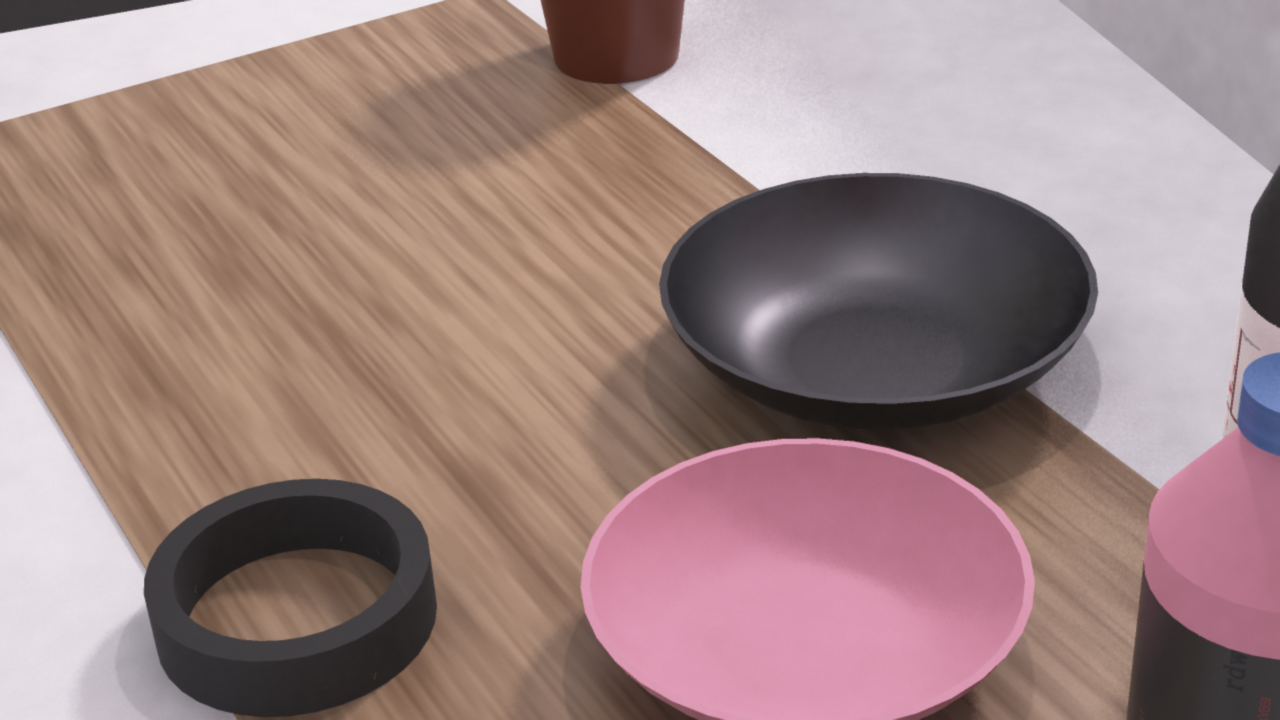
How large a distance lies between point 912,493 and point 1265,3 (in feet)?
1.715

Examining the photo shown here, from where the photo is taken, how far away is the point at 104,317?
0.883 metres

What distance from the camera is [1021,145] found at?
0.972 metres

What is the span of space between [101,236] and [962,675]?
0.472 m

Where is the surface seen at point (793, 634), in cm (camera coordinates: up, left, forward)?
(-9.0, -5.1, 69.1)

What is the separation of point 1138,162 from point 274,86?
42.7 centimetres

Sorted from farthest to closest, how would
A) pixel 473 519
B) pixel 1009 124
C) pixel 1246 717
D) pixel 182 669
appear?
pixel 1009 124, pixel 473 519, pixel 182 669, pixel 1246 717

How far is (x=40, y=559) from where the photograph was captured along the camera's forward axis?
2.468 feet

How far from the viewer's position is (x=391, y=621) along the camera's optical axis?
678 mm

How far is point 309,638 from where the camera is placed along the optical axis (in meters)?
0.671

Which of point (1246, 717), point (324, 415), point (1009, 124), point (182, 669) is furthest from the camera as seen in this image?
point (1009, 124)

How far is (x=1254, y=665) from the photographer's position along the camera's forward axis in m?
0.544

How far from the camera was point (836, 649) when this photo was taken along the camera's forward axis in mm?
684

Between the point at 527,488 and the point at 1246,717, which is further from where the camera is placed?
the point at 527,488

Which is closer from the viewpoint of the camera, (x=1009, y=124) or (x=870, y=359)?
(x=870, y=359)

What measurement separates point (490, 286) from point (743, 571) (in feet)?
0.730

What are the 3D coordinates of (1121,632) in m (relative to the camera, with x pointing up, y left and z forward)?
(-0.090, -0.158, 0.690)

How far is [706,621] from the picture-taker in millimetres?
698

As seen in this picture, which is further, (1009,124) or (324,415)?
(1009,124)

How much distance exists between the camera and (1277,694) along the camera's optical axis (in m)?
0.548

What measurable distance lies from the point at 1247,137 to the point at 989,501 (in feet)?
1.782

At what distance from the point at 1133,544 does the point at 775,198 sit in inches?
8.79

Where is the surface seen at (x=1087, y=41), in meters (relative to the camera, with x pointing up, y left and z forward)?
(0.161, -0.226, 1.059)
